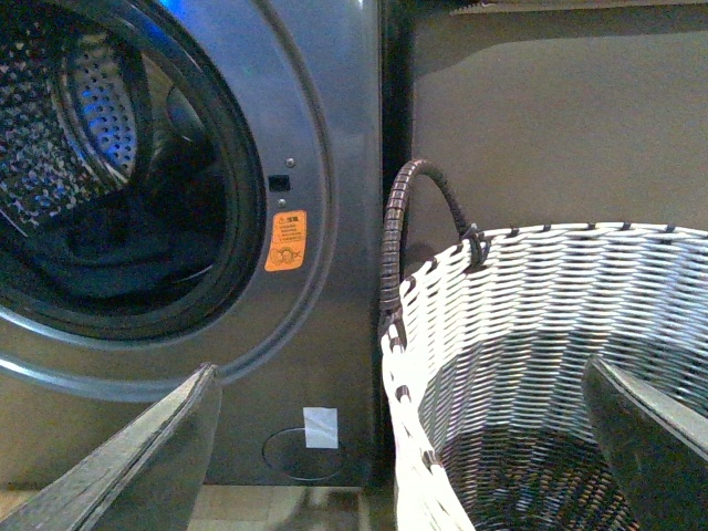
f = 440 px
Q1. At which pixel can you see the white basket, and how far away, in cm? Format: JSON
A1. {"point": [531, 300], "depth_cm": 44}

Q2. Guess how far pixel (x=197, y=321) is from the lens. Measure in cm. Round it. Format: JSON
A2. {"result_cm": 47}

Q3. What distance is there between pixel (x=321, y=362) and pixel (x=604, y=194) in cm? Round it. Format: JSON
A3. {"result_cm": 32}

